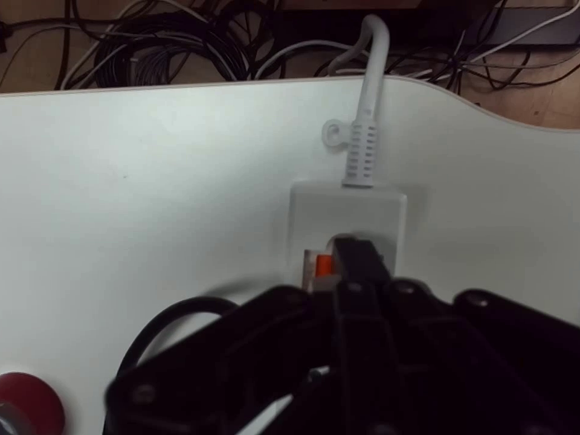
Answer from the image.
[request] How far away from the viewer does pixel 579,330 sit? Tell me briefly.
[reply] About 11.0 centimeters.
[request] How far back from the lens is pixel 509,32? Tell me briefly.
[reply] Roughly 86.8 centimeters from the viewpoint.
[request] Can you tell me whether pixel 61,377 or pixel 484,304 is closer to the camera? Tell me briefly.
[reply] Pixel 484,304 is in front.
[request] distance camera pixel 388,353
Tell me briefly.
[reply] Estimated at 9.2 centimeters.
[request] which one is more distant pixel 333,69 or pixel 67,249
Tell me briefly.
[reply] pixel 333,69
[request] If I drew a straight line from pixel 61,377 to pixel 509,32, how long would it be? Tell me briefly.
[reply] It's about 94.3 centimeters.
